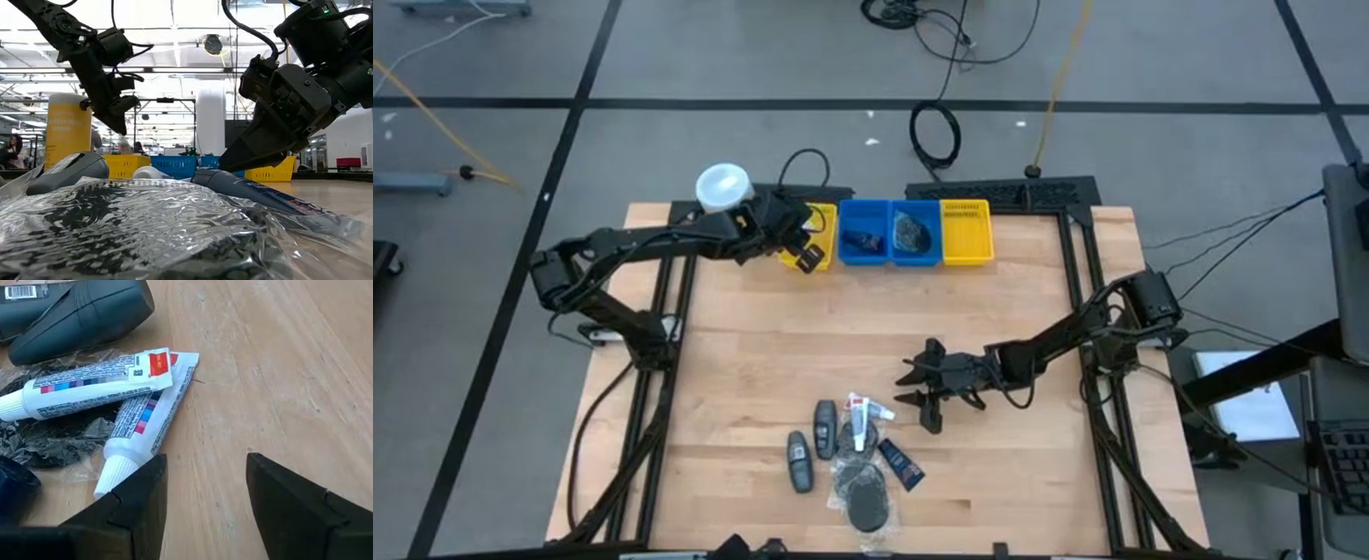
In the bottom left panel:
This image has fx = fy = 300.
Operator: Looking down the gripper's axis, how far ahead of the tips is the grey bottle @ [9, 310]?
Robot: 14.8 centimetres
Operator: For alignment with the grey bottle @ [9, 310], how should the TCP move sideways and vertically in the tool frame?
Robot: left: 14.0 centimetres, then up: 5.0 centimetres
